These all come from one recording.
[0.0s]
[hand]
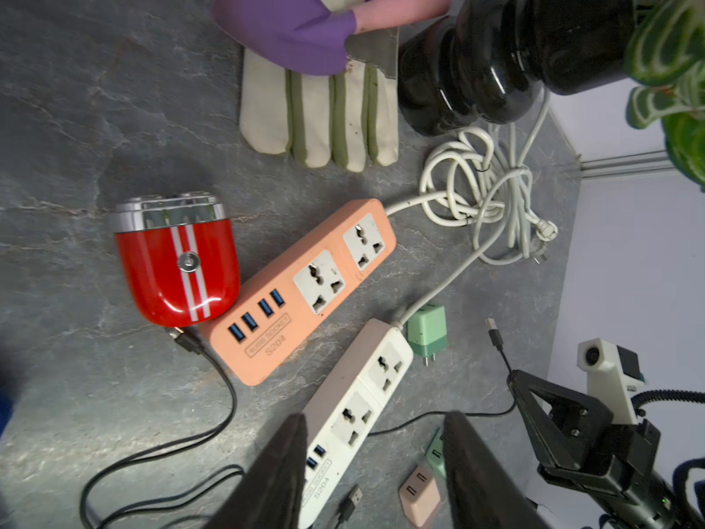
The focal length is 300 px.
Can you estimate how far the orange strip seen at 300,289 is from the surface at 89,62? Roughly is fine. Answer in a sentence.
A string stretched from the surface at 89,62 to the orange strip seen at 300,289 would measure 6 inches.
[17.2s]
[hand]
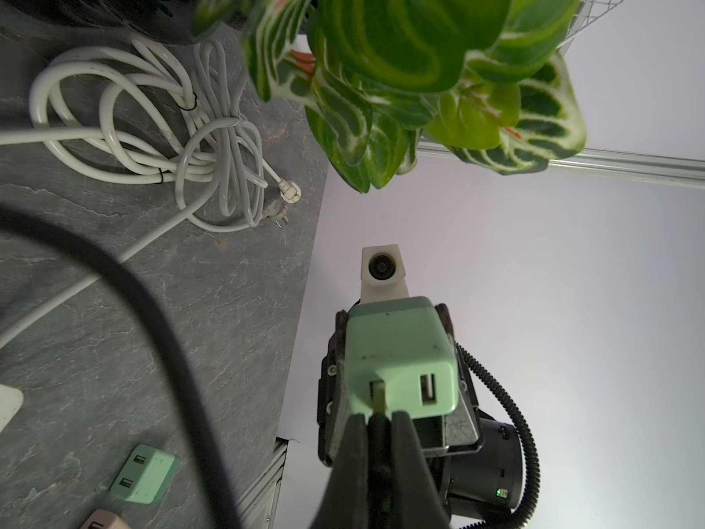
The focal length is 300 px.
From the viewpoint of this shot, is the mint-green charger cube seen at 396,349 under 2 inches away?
No
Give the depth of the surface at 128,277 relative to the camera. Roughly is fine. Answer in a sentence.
Seen from the camera, the surface at 128,277 lies at a depth of 11 inches.
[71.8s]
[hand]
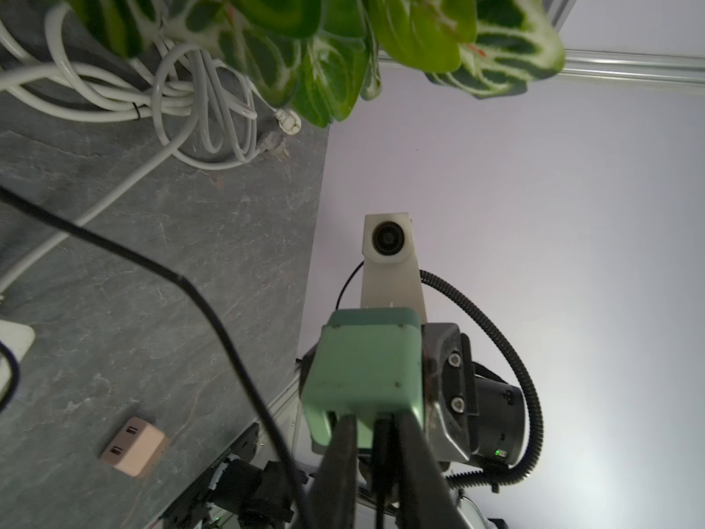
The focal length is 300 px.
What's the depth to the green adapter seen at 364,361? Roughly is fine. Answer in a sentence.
The distance between the lens and the green adapter seen at 364,361 is 4 inches.
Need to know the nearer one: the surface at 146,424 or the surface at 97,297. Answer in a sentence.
Looking at the surface at 146,424 and the surface at 97,297, the camera sits closer to the surface at 97,297.
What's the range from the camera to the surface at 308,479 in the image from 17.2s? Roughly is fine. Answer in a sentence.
The range from the camera to the surface at 308,479 in the image from 17.2s is 28 inches.
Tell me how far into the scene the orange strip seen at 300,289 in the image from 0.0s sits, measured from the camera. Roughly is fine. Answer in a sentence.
The orange strip seen at 300,289 in the image from 0.0s sits 8 inches from the camera.
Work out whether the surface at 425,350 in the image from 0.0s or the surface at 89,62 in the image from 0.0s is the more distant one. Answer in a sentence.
Depth comparison of the surface at 425,350 in the image from 0.0s and the surface at 89,62 in the image from 0.0s: the farther is the surface at 425,350 in the image from 0.0s.
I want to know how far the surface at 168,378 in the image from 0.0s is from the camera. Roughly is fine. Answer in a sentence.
Seen from the camera, the surface at 168,378 in the image from 0.0s lies at a depth of 8 inches.
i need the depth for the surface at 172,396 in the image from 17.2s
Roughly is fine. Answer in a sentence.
Seen from the camera, the surface at 172,396 in the image from 17.2s lies at a depth of 14 inches.
